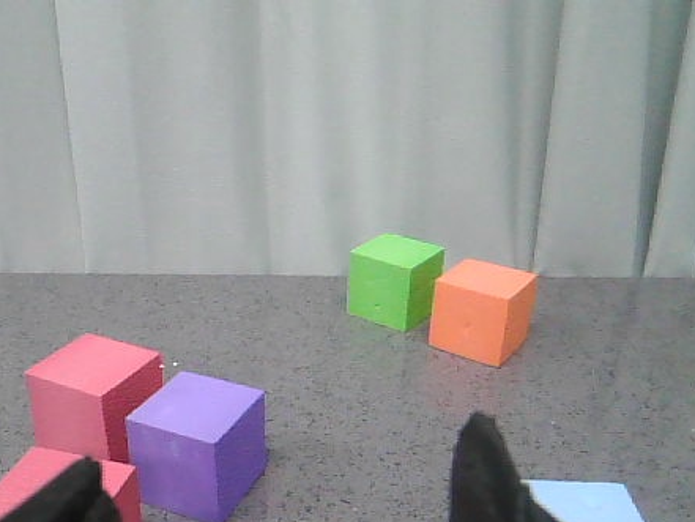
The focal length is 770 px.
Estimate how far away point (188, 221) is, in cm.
75.7
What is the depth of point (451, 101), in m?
0.700
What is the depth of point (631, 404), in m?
0.568
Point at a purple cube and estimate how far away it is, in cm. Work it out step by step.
Pixel: (196, 434)
Endpoints: (178, 513), (212, 379)
Size in pixels = sqrt((212 - 178)^2 + (513 - 379)^2) = 138 px
Actual size ≈ 8.3 cm
Depth = focal length * actual size / size in pixels = 770 * 8.3 / 138 = 46.3 cm
